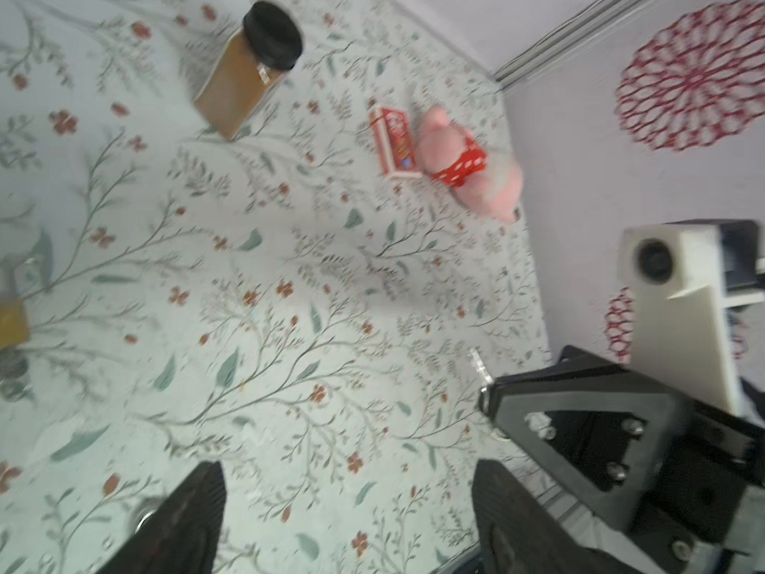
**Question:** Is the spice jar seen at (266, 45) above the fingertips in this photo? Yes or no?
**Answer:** Yes

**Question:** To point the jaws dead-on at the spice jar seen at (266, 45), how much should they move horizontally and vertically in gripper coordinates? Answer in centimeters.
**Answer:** Left by 5.4 centimeters, up by 10.6 centimeters

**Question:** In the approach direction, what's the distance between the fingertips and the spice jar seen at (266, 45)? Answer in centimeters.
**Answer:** Approximately 23.2 centimeters

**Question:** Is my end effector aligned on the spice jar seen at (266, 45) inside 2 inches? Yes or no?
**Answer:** No

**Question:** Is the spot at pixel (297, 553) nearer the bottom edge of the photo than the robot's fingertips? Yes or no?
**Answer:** Yes

